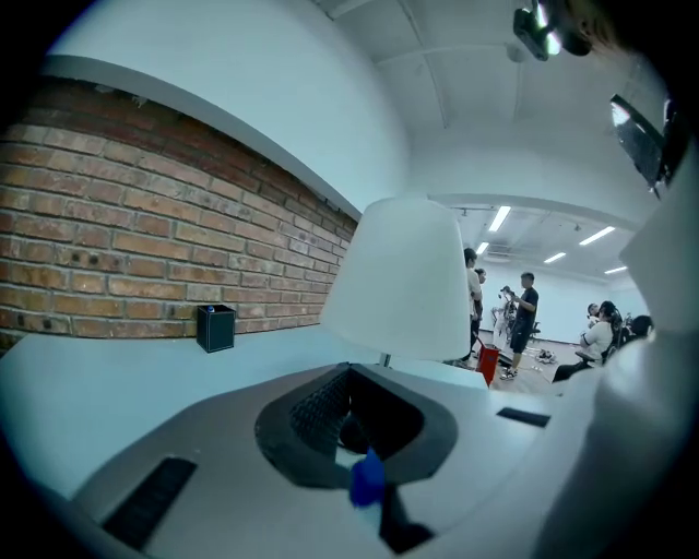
Question: If I'm looking through this camera, how far away is the point at (487, 249)?
Answer: 484 cm

Question: Checking: how far is the point at (274, 251) from my camera right now?
Answer: 64 cm

Question: How far is the point at (419, 333) from me, looking through this camera?
Answer: 14 cm

Question: In three-dimensional space, how far apart are the point at (274, 251) and the point at (487, 249)?
Answer: 682 cm

Question: The point at (221, 250) — depth?
Answer: 47 cm

Question: distance from camera to the point at (490, 241)?
Answer: 426 cm

Question: Order the point at (462, 382) and the point at (255, 182) by distance to the camera: which is closest?
Answer: the point at (462, 382)

